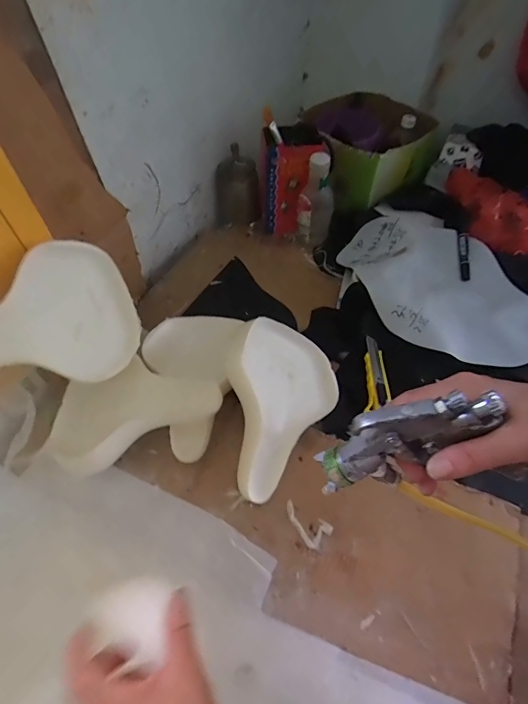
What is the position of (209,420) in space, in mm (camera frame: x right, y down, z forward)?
(-77, 97, 595)

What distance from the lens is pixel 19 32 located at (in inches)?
17.95

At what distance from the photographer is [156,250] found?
2.775 ft

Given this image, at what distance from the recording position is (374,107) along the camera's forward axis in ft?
3.028

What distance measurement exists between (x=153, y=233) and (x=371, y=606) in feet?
2.346

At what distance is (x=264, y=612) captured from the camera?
51.7 centimetres

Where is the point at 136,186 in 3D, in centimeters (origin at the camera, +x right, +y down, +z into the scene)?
(-22.3, -29.1, 74.1)

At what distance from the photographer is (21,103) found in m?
0.486

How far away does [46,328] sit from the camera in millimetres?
539

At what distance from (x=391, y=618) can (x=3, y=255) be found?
65.6cm

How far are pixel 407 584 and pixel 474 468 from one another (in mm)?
339

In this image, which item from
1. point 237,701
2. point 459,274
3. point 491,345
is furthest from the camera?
point 459,274

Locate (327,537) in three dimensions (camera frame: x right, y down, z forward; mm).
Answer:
(85, 249, 565)

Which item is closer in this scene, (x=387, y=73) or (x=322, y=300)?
(x=322, y=300)

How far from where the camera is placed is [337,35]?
102.2cm

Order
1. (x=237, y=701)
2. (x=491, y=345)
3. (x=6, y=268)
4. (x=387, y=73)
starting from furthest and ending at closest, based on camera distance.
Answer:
(x=387, y=73)
(x=491, y=345)
(x=6, y=268)
(x=237, y=701)

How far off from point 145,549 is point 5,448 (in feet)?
0.924

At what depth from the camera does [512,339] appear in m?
0.730

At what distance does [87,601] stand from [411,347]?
59.9 cm

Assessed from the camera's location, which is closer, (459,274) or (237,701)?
(237,701)

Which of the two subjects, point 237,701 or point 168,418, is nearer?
point 237,701

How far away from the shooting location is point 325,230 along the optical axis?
2.897 ft

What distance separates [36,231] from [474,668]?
757 millimetres
